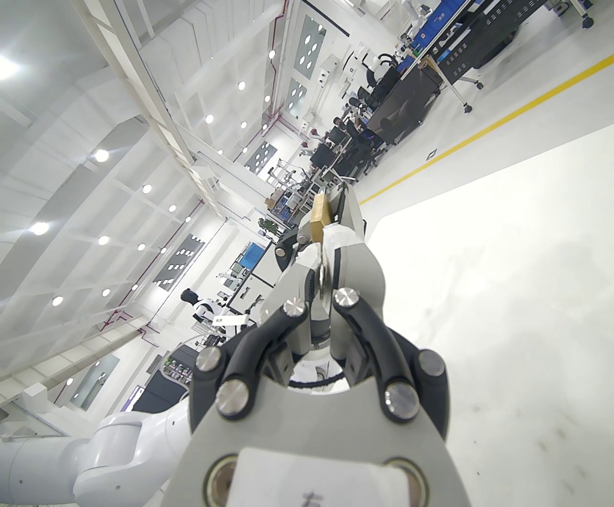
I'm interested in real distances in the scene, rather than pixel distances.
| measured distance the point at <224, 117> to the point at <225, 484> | 7.15 m |
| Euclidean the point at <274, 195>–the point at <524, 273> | 6.15 m |
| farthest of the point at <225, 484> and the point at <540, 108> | the point at <540, 108> |
